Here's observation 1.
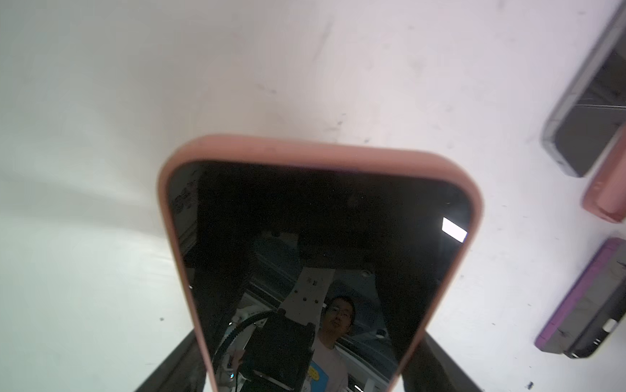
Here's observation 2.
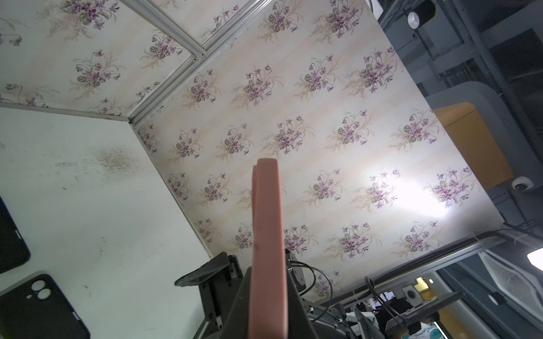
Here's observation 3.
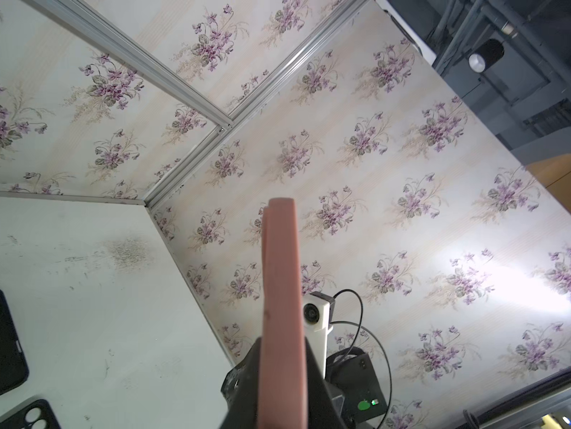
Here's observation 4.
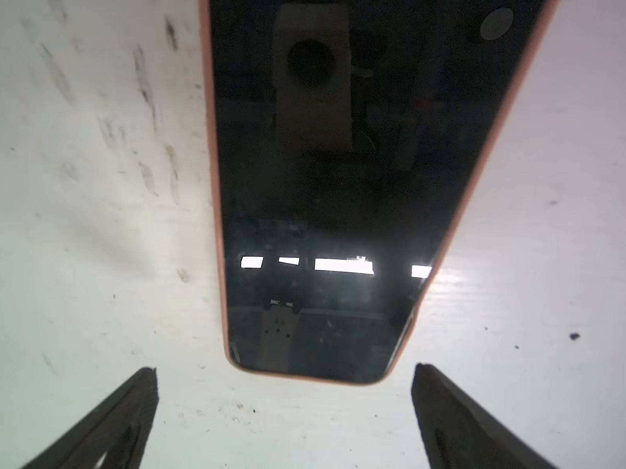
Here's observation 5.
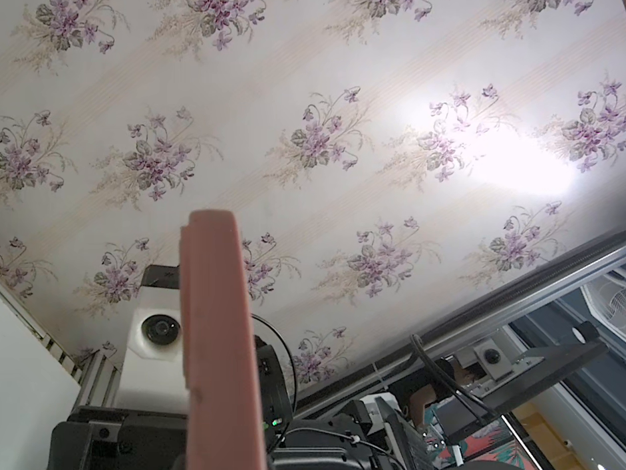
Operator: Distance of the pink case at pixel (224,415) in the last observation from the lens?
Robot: 0.065 m.
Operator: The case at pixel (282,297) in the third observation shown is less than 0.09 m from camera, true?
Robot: Yes.
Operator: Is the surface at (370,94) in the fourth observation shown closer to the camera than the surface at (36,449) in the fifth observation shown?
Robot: Yes.
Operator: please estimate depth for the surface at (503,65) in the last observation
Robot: 0.702 m.
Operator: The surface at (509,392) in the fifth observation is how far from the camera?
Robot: 0.731 m.
